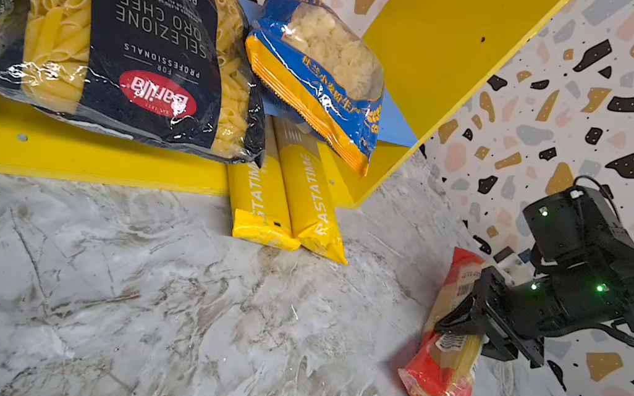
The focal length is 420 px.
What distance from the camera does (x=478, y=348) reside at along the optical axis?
0.53 meters

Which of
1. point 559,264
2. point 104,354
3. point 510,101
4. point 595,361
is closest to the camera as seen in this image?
point 104,354

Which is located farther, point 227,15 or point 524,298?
point 524,298

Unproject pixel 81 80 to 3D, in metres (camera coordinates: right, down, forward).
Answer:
(-0.155, -0.072, 0.254)

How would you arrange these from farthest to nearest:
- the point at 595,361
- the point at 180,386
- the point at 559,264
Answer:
the point at 595,361 > the point at 559,264 > the point at 180,386

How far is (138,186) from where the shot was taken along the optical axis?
44.1 centimetres

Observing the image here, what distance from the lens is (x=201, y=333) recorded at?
0.39 m

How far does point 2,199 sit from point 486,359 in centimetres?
64.7

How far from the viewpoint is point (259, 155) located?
1.206ft

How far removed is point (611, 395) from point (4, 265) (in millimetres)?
882

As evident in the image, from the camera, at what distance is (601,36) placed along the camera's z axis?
821mm

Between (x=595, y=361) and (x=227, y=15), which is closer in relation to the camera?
(x=227, y=15)

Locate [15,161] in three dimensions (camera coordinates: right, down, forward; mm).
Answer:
(-288, -32, 356)

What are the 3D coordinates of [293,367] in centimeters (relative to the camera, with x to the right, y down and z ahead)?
(-2.8, 16.7, 43.1)

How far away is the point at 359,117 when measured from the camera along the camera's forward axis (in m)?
0.42

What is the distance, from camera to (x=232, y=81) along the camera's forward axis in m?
0.36

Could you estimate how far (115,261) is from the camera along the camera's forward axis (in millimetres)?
375

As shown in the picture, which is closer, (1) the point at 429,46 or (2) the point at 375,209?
(1) the point at 429,46

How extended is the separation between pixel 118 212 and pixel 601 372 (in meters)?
0.79

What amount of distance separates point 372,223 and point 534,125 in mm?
412

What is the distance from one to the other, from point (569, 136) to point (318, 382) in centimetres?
65.9

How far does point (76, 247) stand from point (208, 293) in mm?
136

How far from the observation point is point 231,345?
0.40m
